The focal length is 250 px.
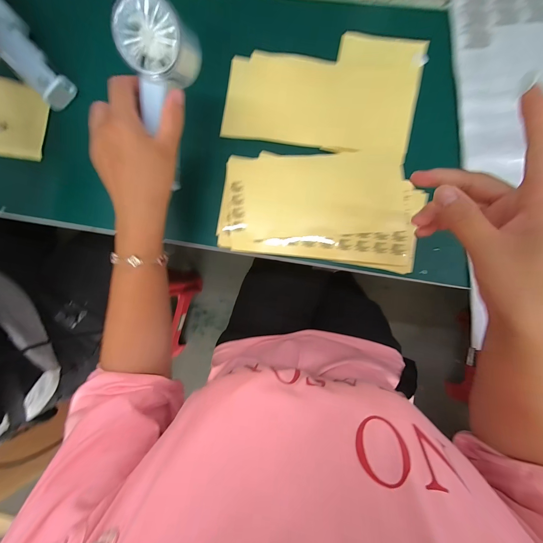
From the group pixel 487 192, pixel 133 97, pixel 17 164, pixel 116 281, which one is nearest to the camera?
pixel 487 192

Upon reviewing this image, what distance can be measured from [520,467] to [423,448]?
0.119 m

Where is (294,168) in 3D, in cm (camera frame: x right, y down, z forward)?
(2.9, -13.0, 31.8)

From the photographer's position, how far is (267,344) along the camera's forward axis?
410 millimetres

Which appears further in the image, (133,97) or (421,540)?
(133,97)

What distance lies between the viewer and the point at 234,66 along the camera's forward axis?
334 mm

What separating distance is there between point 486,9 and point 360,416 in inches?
19.89

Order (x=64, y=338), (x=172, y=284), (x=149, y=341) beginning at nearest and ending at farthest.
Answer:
(x=149, y=341) < (x=64, y=338) < (x=172, y=284)

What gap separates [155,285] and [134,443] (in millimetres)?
147

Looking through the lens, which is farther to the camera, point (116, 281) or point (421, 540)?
point (116, 281)

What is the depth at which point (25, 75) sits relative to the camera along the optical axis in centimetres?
31.8

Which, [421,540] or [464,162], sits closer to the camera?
[421,540]

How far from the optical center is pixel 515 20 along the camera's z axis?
312 millimetres

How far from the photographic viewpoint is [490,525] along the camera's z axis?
0.161 meters

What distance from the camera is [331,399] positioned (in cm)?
23.8

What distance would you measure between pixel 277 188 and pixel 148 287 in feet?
0.635

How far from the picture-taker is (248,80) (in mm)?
336

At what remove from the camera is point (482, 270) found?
0.179 meters

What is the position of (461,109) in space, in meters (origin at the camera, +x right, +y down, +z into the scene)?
(0.237, -0.203, 0.313)

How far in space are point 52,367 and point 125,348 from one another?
0.909ft

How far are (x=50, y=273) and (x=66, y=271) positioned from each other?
2.6cm

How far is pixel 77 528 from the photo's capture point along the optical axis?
6.30 inches

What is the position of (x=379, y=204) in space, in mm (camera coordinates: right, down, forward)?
(133, -83, 310)
